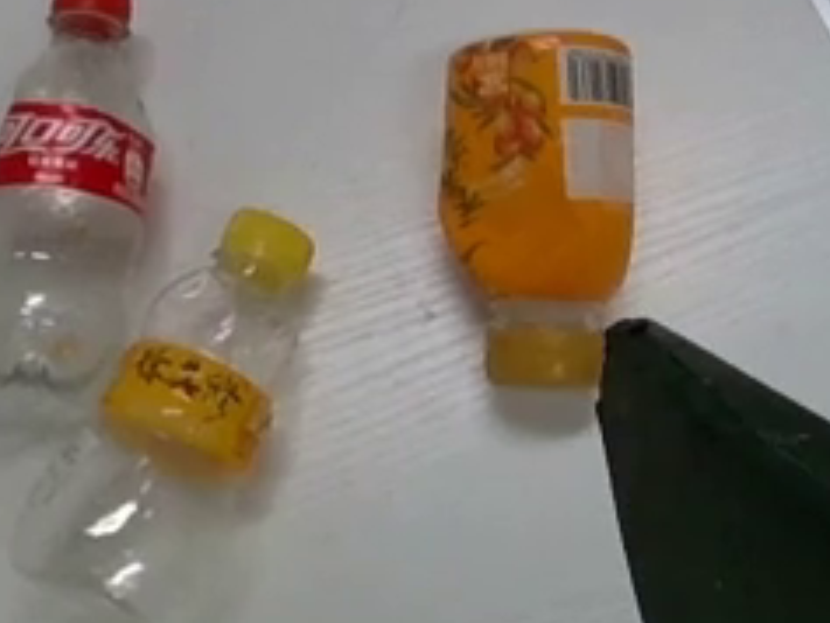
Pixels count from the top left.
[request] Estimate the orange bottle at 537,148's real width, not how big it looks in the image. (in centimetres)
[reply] 6.1 centimetres.
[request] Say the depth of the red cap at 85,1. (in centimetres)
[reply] 51.7 centimetres.
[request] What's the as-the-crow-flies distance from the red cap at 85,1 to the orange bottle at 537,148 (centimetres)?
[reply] 17.8 centimetres.
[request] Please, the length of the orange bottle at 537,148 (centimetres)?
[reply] 11.7 centimetres.
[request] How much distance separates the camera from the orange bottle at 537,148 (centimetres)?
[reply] 44.4 centimetres.
